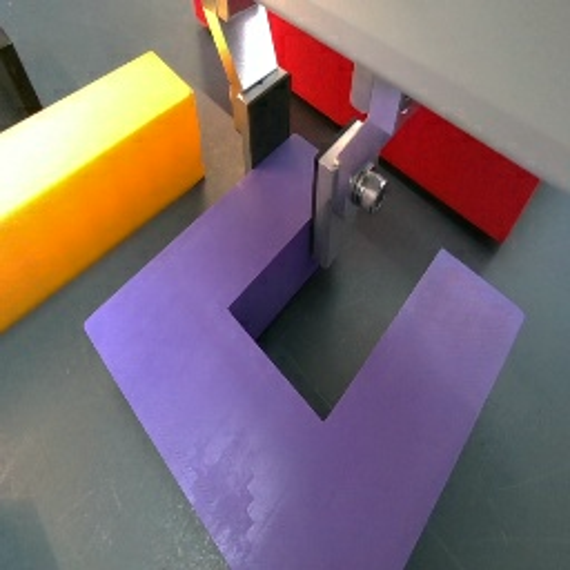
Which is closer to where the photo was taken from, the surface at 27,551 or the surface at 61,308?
the surface at 27,551
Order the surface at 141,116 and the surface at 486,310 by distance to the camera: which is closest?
the surface at 486,310
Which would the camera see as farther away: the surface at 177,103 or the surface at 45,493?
the surface at 177,103
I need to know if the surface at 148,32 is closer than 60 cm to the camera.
yes
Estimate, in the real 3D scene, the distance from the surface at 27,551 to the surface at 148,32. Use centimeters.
24.8 cm
